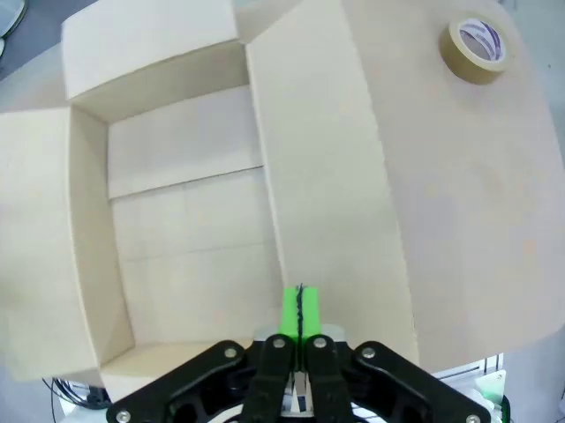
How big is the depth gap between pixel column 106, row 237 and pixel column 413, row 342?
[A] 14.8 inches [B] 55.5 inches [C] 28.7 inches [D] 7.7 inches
[D] 7.7 inches
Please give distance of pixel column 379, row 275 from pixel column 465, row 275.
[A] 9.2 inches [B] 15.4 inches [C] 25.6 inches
[A] 9.2 inches
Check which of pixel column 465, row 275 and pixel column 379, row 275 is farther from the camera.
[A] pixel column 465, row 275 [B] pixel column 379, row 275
[A] pixel column 465, row 275
